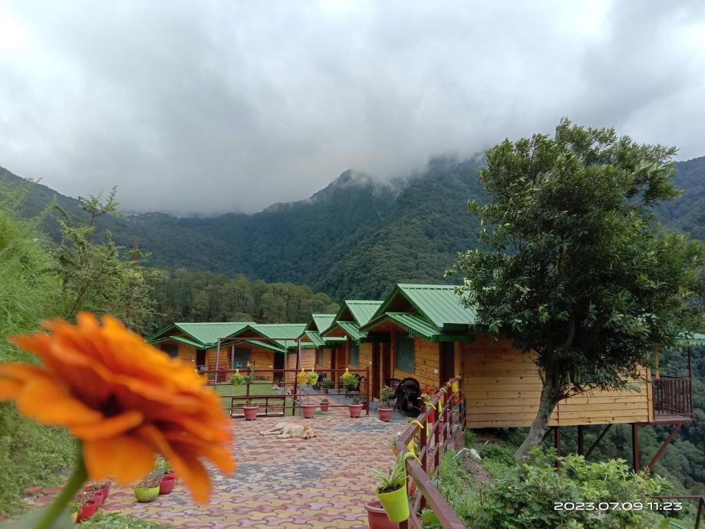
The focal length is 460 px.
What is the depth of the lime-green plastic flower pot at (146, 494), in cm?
538.3
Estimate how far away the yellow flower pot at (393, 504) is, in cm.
343.2
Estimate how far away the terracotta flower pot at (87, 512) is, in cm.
442.2
